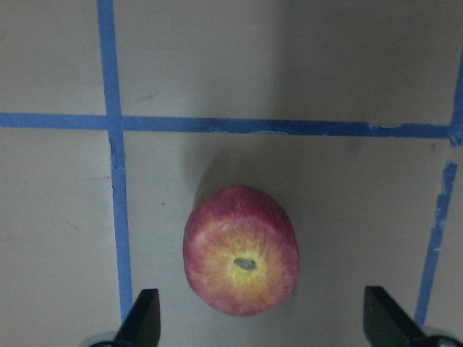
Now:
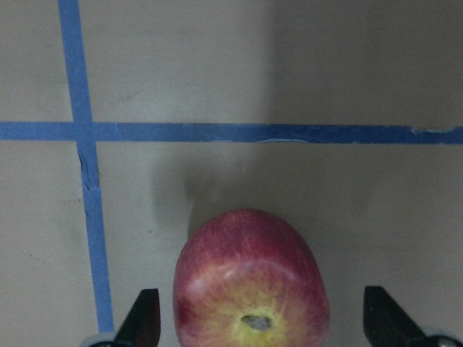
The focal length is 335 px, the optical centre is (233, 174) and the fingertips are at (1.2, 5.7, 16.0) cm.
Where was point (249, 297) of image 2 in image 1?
[239, 244]
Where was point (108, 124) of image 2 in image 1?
[133, 117]
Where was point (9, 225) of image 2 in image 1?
[50, 197]
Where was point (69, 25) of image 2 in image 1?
[107, 40]
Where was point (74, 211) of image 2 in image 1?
[103, 186]
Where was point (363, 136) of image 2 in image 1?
[331, 130]
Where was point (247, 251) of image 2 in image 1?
[239, 211]
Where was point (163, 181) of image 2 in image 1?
[175, 163]
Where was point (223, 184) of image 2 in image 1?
[223, 166]
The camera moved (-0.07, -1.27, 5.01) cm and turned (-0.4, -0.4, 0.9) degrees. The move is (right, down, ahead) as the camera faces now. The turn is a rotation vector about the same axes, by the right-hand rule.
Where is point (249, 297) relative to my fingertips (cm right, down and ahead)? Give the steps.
Same point in image 1: (239, 244)
Lens distortion: small
Without the rotation = (239, 244) rotated by (0.4, 0.4, -0.9) degrees = (242, 241)
Disparity in y = 241 − 297 = -56 px
Pixels from centre = 241 − 174 = 67 px
Depth = (focal length × move down − pixels from centre × move ahead) / disparity = (335 × (-1.27) − 67 × 5.01) / (-56) = (-425.45 − 335.67) / (-56) = -761.12 / (-56) = 13.6 cm
Right of the camera = (x − centre x) × depth / focal length = (249 − 233) × 13.6 / 335 = 0.6 cm
Down from the camera = (y − centre y) × depth / focal length = (297 − 174) × 13.6 / 335 = 5.0 cm
From the fingertips = (right, down, depth) − fingertips = (0.6, 5.0, 13.6) − (1.2, 5.7, 16.0) = (-0.6, -0.7, -2.4) cm
Is that point where the fingertips would close? maybe
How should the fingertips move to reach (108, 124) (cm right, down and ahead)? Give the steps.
Same point in image 1: (133, 117)
Lens distortion: small
Without the rotation = (133, 117) rotated by (0.4, 0.4, -0.9) degrees = (135, 116)
Disparity in x = 135 − 108 = 27 px
Pixels from centre = 135 − 233 = -98 px
Depth = (focal length × move right − pixels from centre × move ahead) / disparity = (335 × (-0.07) − (-98) × 5.01) / 27 = (-23.45 − (-490.98)) / 27 = 467.53 / 27 = 17.3 cm
Right of the camera = (x − centre x) × depth / focal length = (108 − 233) × 17.3 / 335 = -6.5 cm
Down from the camera = (y − centre y) × depth / focal length = (124 − 174) × 17.3 / 335 = -2.6 cm
From the fingertips = (right, down, depth) − fingertips = (-6.5, -2.6, 17.3) − (1.2, 5.7, 16.0) = (-7.7, -8.3, 1.3) cm
Is that point where the fingertips would close? no
